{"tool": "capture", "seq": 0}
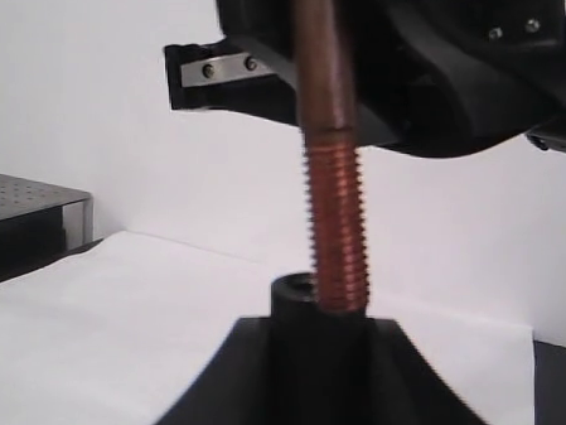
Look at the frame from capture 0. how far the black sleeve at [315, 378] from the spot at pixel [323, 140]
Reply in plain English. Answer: It comes to 4.0 centimeters.
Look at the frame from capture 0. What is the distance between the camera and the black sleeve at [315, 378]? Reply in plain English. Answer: It's 10.6 centimeters away.
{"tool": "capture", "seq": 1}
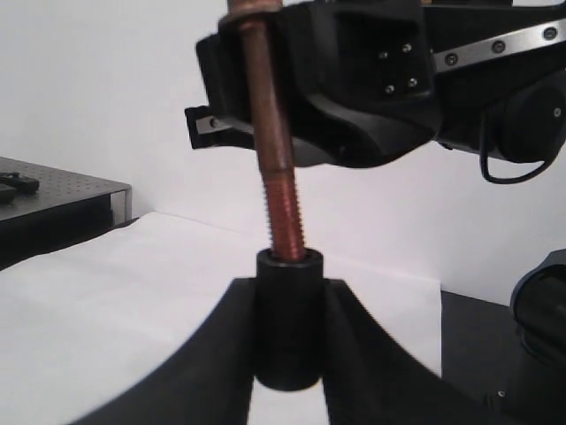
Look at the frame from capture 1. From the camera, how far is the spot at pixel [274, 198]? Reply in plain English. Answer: Approximately 10.9 centimeters.
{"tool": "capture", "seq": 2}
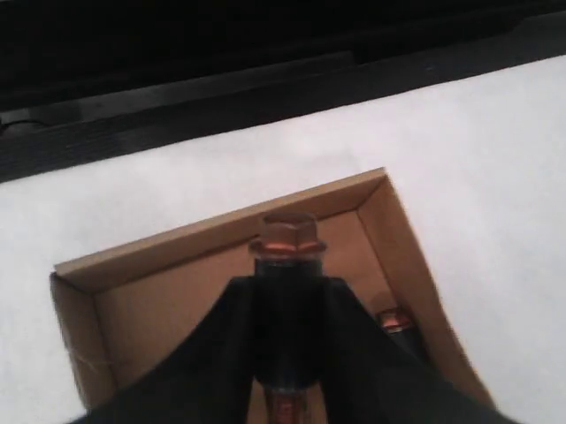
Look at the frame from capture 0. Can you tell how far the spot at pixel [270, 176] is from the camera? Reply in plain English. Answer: Maybe 82.1 centimeters.
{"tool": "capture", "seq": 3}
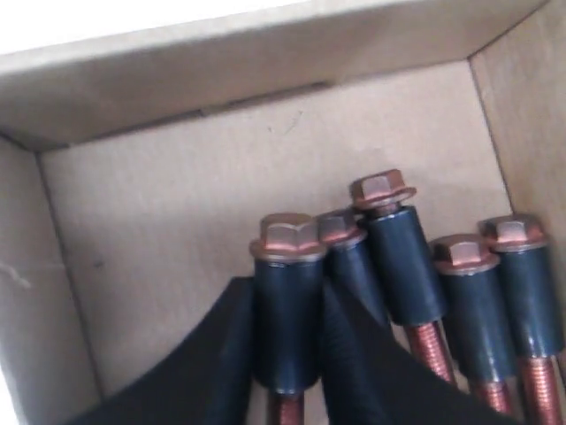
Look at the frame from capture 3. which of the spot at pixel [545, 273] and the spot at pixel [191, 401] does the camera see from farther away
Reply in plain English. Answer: That's the spot at pixel [545, 273].
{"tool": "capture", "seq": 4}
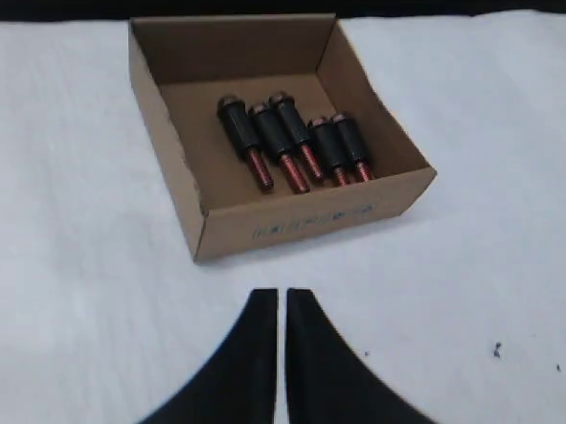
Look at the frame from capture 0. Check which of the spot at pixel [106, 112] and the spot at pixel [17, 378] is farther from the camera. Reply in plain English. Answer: The spot at pixel [106, 112] is more distant.
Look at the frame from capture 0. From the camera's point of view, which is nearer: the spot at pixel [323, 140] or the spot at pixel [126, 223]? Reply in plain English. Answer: It looks like the spot at pixel [323, 140] is nearer.
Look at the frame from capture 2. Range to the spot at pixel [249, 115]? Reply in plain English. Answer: I'd say 28.9 centimeters.
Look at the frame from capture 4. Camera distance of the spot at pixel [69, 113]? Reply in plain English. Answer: I'd say 34.7 centimeters.
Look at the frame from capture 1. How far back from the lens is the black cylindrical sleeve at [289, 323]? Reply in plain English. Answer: Depth: 10.5 centimeters.
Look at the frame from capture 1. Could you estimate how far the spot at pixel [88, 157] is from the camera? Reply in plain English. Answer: Maybe 92.9 centimeters.
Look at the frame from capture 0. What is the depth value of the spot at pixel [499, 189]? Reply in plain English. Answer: 74.4 centimeters or so.
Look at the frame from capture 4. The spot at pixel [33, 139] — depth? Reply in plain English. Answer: Close to 32.8 centimeters.
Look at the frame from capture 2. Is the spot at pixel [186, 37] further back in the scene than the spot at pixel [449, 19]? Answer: No
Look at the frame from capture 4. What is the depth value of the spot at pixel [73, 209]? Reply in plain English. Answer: It's 30.6 centimeters away.
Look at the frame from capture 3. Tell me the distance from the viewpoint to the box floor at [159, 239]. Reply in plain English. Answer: 13.4 centimeters from the camera.
